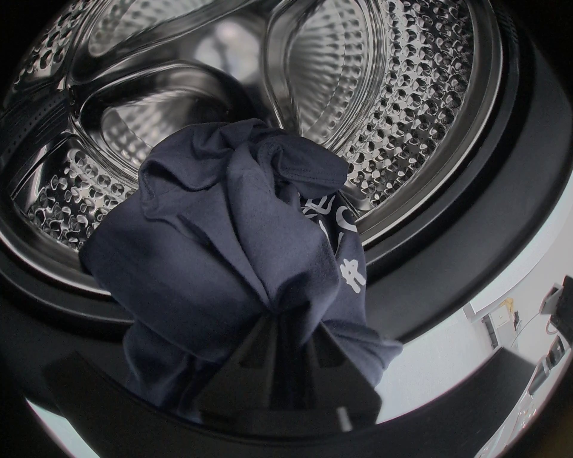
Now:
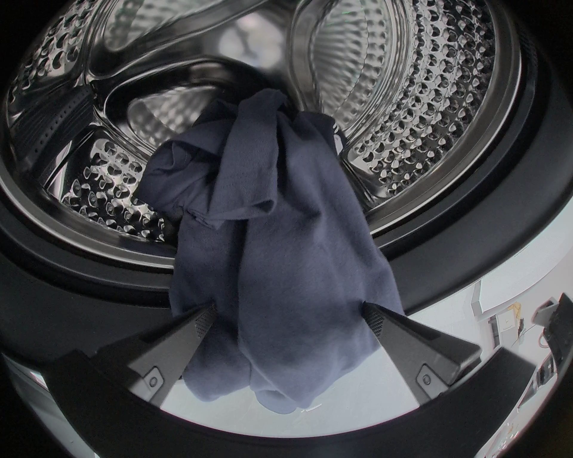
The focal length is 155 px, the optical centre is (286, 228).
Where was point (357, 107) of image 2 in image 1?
[335, 120]
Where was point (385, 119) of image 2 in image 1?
[363, 129]
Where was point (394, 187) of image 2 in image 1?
[377, 197]
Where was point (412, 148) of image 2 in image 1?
[394, 156]
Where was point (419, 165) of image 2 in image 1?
[401, 173]
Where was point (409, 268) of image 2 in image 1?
[407, 284]
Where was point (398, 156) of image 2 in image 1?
[379, 165]
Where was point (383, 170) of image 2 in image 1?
[364, 181]
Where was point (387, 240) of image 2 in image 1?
[376, 254]
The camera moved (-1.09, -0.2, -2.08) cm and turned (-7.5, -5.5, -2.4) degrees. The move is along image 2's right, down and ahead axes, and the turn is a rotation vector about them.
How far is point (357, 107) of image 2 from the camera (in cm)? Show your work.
Same point in image 1: (335, 120)
Lens distortion: too large to triangulate
Depth by eye ≈ 24.0 cm
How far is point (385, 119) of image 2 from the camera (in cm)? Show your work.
Same point in image 1: (363, 129)
Lens distortion: too large to triangulate
Depth by eye ≈ 22.1 cm
